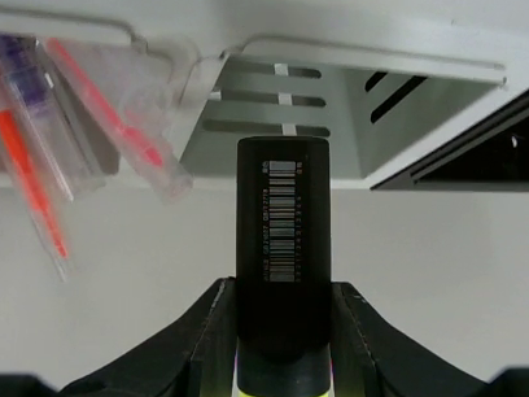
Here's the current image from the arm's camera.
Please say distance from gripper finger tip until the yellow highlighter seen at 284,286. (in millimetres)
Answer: roughly 20 mm
